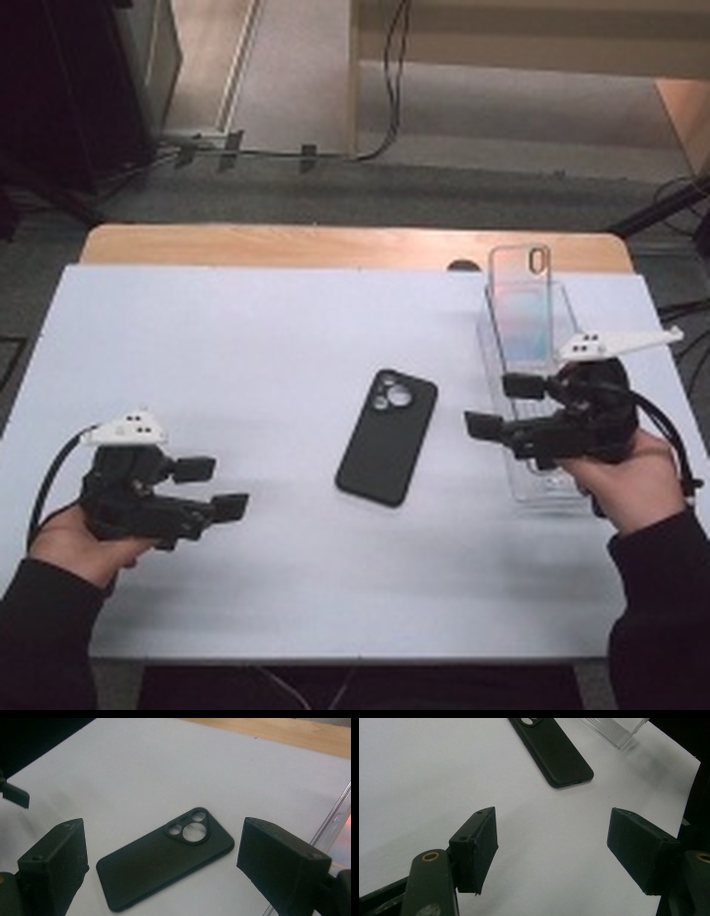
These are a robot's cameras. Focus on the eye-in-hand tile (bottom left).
What is the real-world size of the case at (166,859) at its longest?
approximately 16.3 cm
The case at (166,859) — depth?
approximately 25.6 cm
